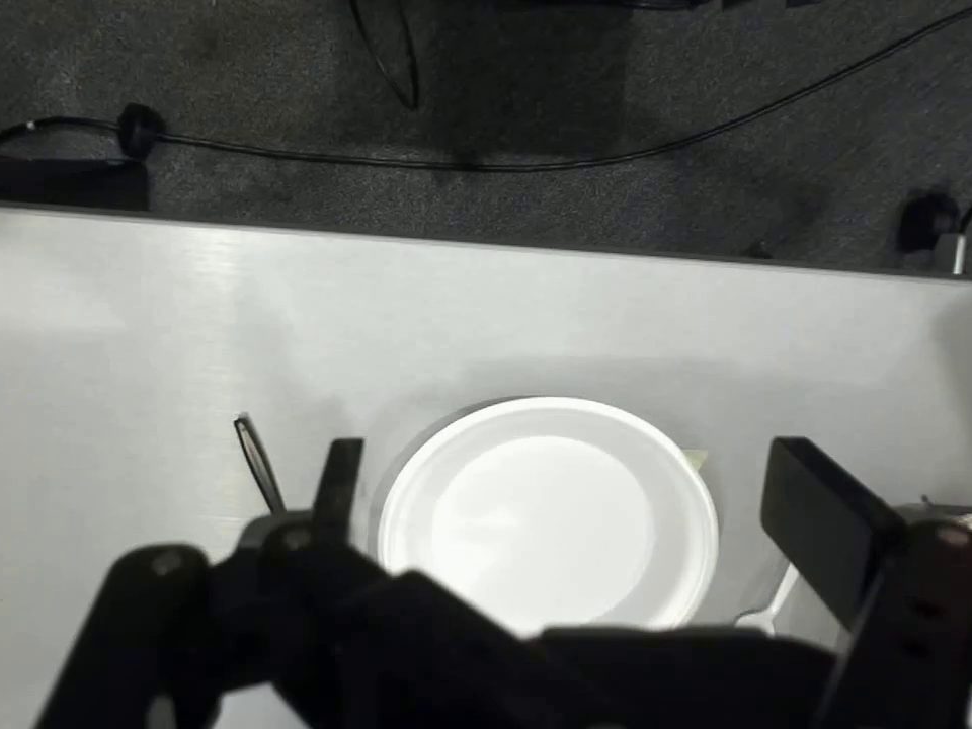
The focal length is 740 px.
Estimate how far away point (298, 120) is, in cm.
119.7
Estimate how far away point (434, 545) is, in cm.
52.9
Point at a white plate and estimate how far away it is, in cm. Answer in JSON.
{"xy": [549, 512], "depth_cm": 51.8}
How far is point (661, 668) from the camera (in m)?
0.090
